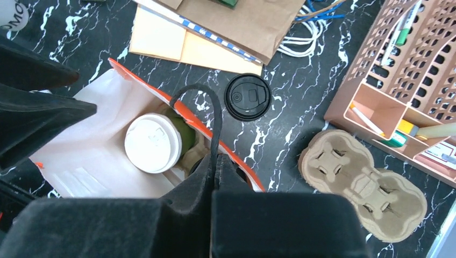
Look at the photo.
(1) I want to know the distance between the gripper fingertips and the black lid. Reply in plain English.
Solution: The black lid lies roughly 29.1 centimeters from the fingertips.
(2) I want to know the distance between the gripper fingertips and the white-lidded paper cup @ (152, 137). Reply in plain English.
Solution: The white-lidded paper cup @ (152, 137) lies roughly 21.2 centimeters from the fingertips.
